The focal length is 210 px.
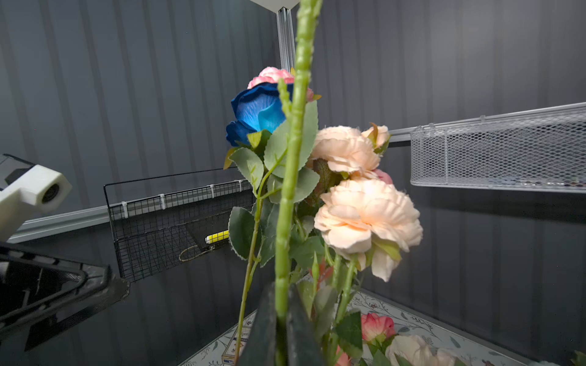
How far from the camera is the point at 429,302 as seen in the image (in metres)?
0.560

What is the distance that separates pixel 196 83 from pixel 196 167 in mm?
221

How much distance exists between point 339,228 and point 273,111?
0.093 m

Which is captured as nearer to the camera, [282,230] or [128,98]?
[282,230]

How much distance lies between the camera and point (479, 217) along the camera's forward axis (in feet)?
1.504

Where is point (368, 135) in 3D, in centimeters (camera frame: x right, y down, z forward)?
(8.4, -4.0, 20.2)

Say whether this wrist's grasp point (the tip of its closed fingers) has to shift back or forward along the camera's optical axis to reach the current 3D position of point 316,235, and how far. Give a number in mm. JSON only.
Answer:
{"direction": "forward", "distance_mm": 84}

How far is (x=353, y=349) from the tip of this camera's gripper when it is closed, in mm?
88

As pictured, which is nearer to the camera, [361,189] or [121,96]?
[361,189]

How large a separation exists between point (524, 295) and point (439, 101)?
1.383 feet

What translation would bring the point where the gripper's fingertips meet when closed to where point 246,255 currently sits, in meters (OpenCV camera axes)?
(-0.028, 0.008, 0.072)

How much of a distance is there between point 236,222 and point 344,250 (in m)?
0.084

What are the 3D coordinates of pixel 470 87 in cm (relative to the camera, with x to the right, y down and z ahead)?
(40.1, -18.2, 43.6)

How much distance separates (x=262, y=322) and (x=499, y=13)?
2.071 feet

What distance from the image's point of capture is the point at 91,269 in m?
0.145

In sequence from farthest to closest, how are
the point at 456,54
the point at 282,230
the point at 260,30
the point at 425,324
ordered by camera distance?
the point at 260,30, the point at 425,324, the point at 456,54, the point at 282,230

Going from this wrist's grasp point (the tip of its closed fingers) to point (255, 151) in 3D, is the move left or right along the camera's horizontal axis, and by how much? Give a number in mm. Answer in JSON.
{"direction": "left", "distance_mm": 20}

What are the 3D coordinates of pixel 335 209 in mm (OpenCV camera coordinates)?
(38, 21, 147)

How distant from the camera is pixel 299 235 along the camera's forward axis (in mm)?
189

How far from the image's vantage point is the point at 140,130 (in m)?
0.487

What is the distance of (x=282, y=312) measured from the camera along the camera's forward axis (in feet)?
0.247

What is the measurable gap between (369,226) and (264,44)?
76.4cm

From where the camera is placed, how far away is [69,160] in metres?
0.410

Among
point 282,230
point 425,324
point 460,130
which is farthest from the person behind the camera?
point 425,324

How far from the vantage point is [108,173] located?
449 millimetres

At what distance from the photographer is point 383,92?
56.7 centimetres

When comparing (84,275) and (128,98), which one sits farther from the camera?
(128,98)
